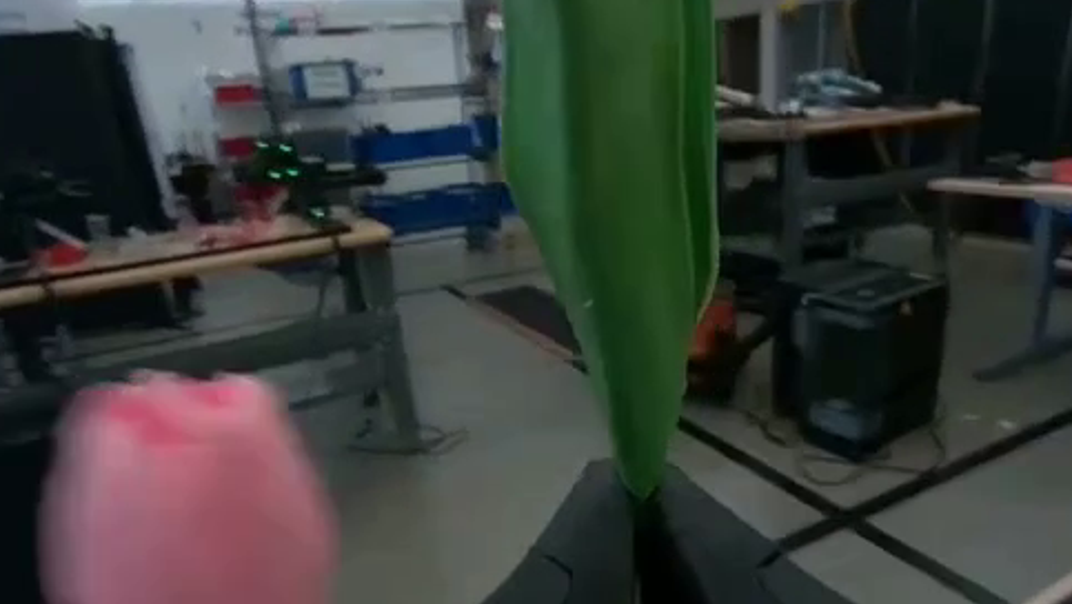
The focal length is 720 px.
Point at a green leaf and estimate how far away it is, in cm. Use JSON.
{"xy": [609, 83], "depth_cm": 8.4}
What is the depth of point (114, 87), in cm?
279.4
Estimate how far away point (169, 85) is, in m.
4.401
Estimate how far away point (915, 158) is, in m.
4.234
